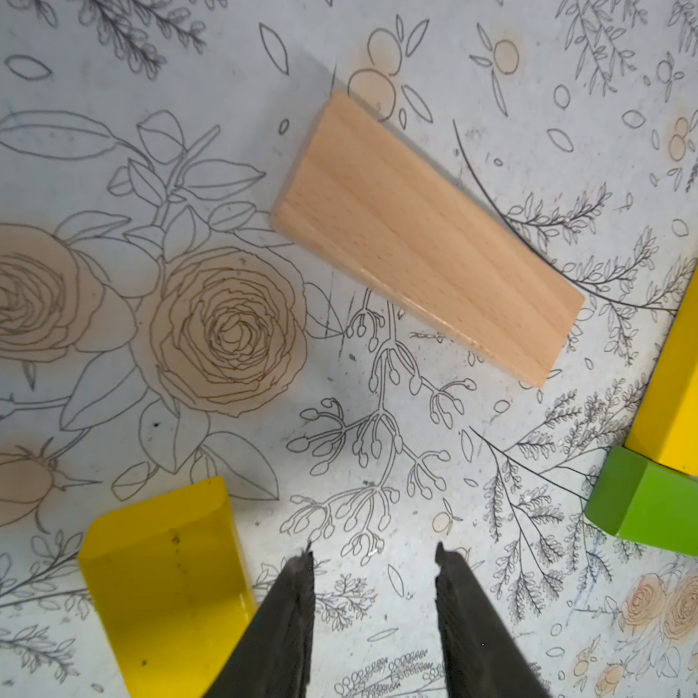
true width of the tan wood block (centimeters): 3.0
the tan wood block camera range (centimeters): 9.1
